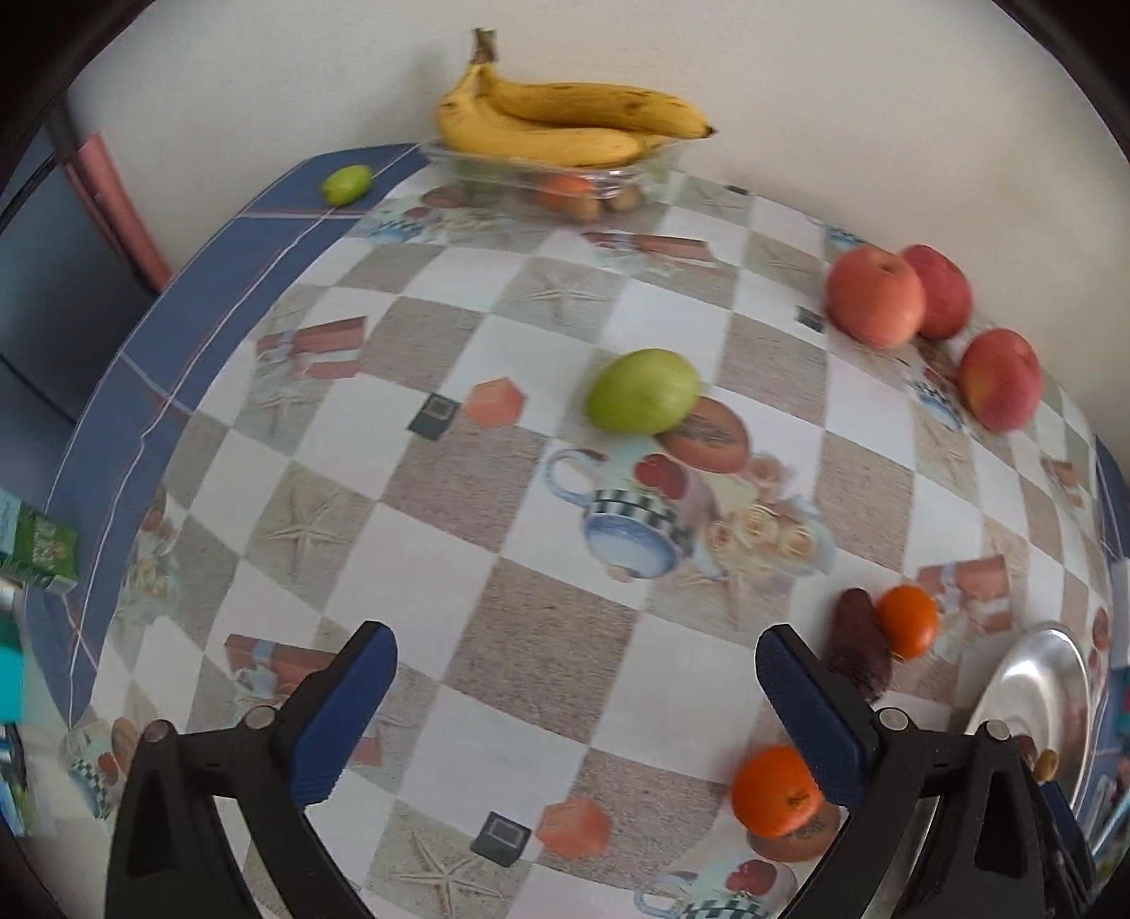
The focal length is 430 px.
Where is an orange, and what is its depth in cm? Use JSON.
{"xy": [904, 611], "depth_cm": 15.1}
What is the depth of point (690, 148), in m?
0.29
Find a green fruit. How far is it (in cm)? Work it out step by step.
Position in the image: (645, 390)
Edges: (592, 387), (698, 395)
Size in the image = √((698 - 592)² + (395 - 387)²) = 106 px
True size ≈ 4.9 cm
Distance = focal length × true size / size in the image = 430 × 4.9 / 106 = 19.9 cm
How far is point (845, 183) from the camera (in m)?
0.25
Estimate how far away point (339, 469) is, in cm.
20.6
